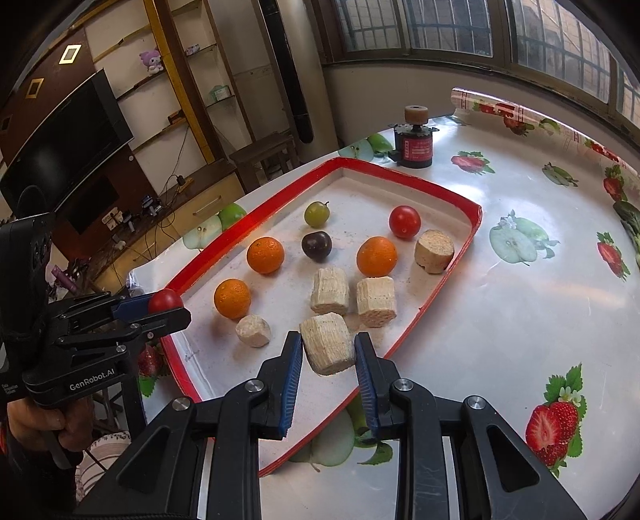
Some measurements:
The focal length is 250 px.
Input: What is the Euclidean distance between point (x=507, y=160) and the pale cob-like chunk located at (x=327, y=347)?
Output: 17.1 inches
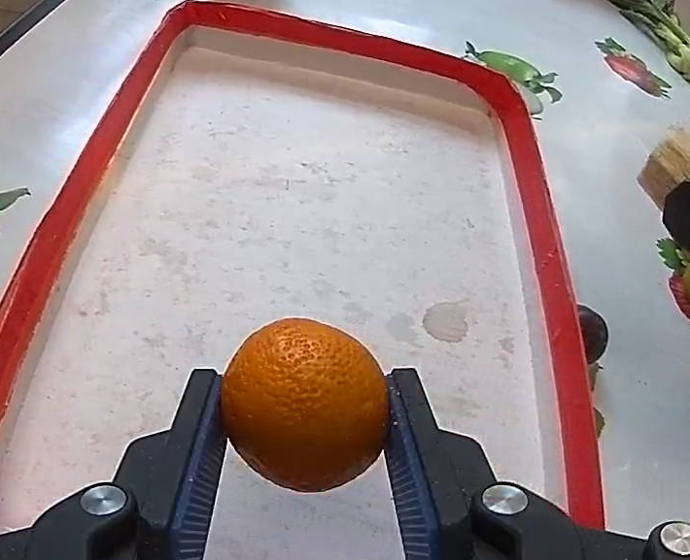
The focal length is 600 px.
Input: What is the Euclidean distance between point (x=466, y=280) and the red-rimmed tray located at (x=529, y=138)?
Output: 3.8 inches
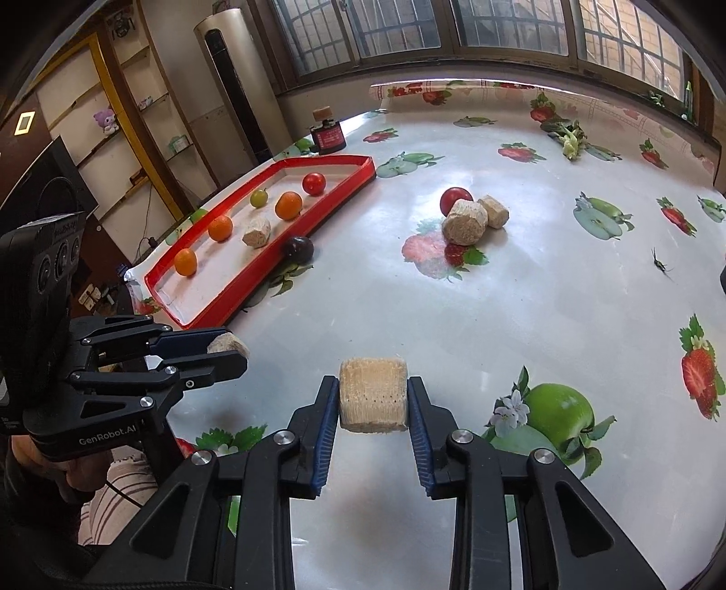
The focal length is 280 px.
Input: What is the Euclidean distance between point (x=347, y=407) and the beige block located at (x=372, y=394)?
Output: 0.4 inches
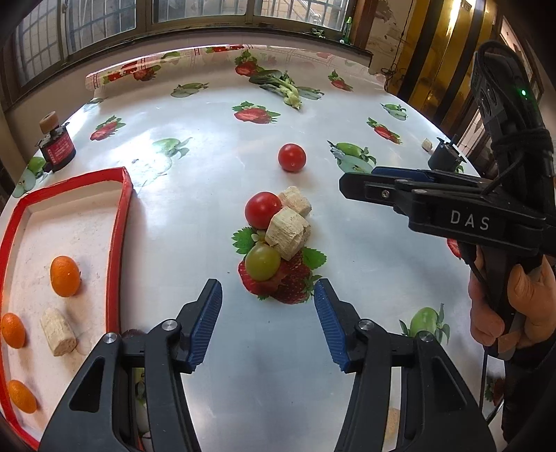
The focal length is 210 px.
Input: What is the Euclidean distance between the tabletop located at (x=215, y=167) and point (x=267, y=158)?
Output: 2.4 inches
